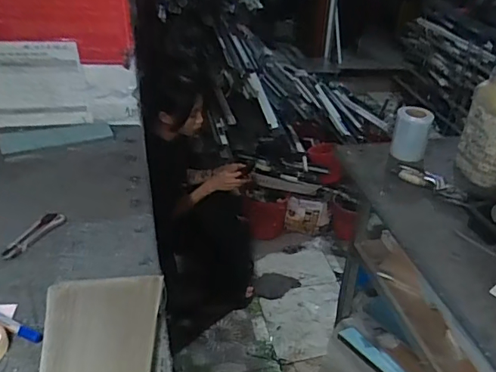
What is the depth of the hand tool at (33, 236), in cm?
91.5
